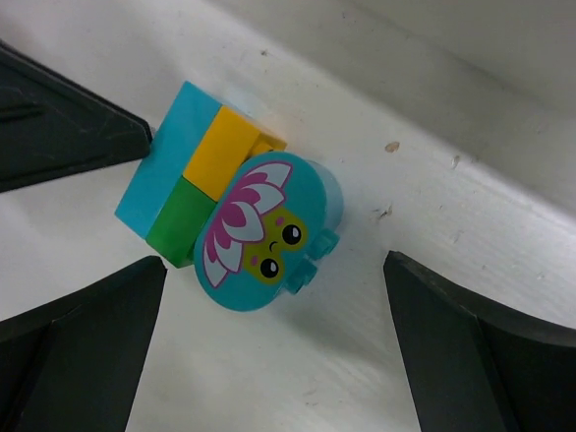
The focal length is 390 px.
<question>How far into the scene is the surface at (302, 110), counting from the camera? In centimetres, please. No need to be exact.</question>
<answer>17 cm</answer>
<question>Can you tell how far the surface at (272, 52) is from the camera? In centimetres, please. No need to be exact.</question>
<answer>17 cm</answer>
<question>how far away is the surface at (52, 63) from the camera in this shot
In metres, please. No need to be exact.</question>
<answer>0.21 m</answer>
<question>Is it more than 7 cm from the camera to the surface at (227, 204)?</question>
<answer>Yes</answer>
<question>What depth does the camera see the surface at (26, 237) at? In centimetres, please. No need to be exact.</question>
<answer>22 cm</answer>
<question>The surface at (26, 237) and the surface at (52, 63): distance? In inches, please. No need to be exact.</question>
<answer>4 in</answer>
